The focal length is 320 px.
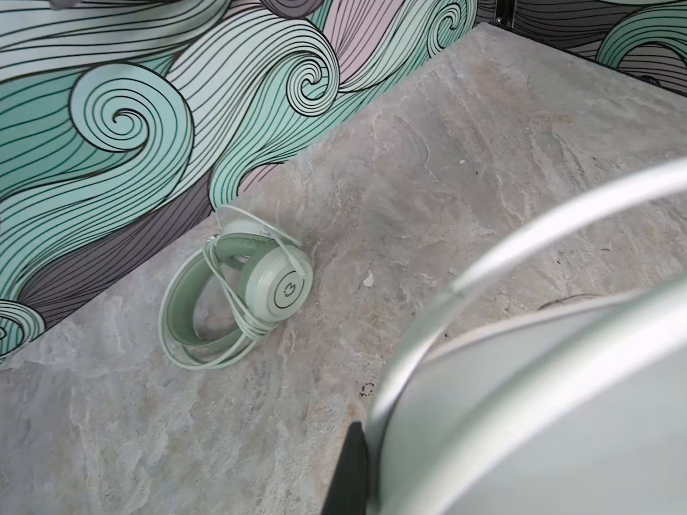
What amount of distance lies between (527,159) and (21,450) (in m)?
0.848

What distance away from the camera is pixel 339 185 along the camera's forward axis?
0.572 metres

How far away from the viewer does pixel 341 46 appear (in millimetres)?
589

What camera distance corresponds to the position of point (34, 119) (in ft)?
1.470

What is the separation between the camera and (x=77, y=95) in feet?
1.494

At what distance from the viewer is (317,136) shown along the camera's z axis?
66.9 cm

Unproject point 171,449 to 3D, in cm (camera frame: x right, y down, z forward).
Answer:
(-21.6, 22.9, 43.2)

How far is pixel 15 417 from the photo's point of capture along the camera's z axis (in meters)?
0.529

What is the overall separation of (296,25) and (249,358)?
497 millimetres

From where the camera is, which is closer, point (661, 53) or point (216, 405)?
point (216, 405)

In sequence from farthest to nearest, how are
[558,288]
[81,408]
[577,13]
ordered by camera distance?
[577,13] → [81,408] → [558,288]

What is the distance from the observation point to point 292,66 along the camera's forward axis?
56.9 cm

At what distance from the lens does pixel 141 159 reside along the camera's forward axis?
1.769ft

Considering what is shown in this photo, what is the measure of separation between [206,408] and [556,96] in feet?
2.368

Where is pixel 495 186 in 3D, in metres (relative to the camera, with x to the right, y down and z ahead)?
(0.238, -0.104, 0.479)

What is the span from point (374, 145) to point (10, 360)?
27.84 inches

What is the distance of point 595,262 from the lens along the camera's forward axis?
0.382m

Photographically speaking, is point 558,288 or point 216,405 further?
point 216,405

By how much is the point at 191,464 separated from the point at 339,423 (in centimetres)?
19.2

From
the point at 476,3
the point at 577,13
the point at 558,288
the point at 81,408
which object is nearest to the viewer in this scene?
the point at 558,288

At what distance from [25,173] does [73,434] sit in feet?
1.128

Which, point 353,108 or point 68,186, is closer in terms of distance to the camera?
point 68,186

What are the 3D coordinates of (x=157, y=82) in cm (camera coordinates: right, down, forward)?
(-26.7, -23.8, 48.9)
